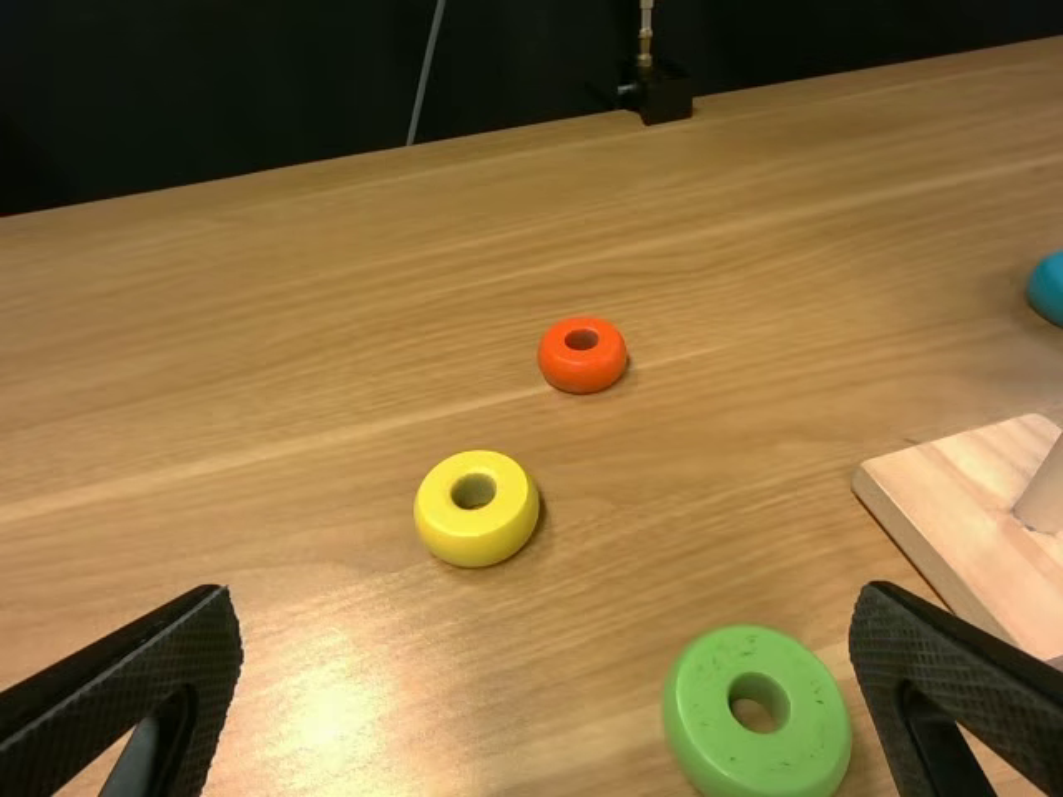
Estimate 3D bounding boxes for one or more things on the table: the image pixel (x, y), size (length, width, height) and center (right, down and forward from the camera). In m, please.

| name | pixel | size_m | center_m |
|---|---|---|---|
| yellow wooden ring | [475, 508] | [0.045, 0.043, 0.021] | [-0.020, 0.046, 0.253] |

